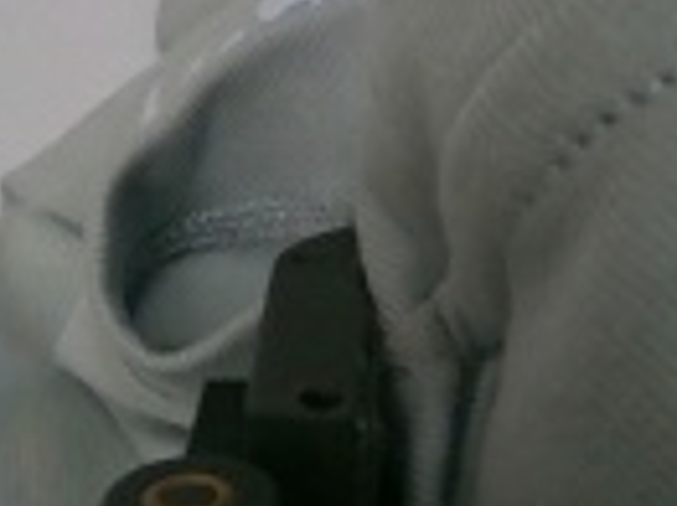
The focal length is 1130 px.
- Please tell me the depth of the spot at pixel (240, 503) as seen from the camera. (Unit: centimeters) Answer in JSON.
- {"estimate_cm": 7.2}
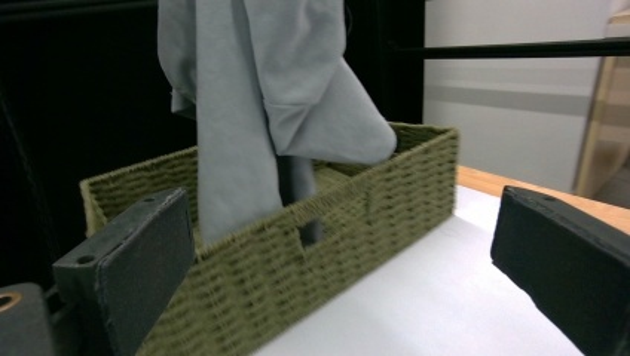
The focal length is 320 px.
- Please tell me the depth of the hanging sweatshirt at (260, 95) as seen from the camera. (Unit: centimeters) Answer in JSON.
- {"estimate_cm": 24.6}
